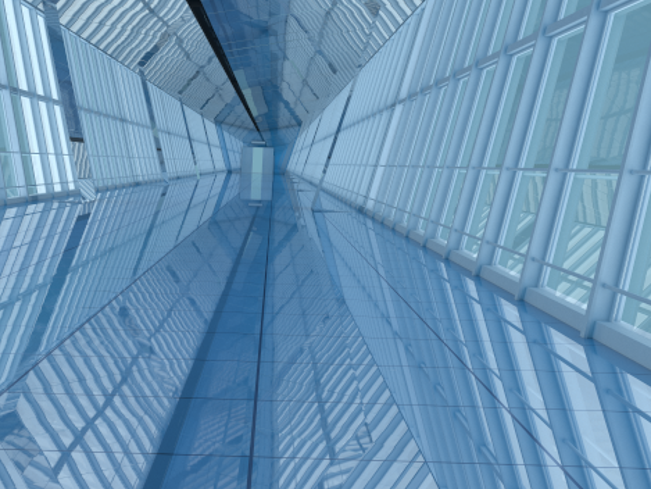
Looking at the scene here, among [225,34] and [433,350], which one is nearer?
[433,350]

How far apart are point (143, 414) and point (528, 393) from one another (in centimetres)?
173

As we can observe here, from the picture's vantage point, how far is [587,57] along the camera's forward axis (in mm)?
9525

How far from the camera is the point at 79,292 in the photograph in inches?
353

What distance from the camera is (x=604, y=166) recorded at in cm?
2250

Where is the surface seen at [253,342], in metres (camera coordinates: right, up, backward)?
(-0.38, -0.48, -6.89)

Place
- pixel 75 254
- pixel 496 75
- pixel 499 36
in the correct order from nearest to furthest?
pixel 75 254
pixel 496 75
pixel 499 36

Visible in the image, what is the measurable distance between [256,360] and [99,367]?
79 centimetres

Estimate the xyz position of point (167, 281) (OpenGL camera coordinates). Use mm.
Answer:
(-1243, -259, -9998)

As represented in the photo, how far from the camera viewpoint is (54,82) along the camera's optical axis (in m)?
25.6

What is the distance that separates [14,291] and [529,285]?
3.77 meters

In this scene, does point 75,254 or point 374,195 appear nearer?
point 75,254

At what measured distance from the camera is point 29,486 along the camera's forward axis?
388 cm

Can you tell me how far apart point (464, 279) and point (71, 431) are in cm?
683

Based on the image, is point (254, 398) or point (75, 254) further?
point (75, 254)

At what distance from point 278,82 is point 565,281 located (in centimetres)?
2557

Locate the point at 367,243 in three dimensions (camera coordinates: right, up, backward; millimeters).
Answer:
(514, 26, -15625)

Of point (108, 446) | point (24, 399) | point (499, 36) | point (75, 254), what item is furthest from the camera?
point (499, 36)

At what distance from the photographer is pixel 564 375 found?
20.4 feet

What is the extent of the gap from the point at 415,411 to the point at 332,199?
20.9 metres

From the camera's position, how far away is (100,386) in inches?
215

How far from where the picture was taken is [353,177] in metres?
26.0

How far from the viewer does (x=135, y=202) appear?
2709 cm
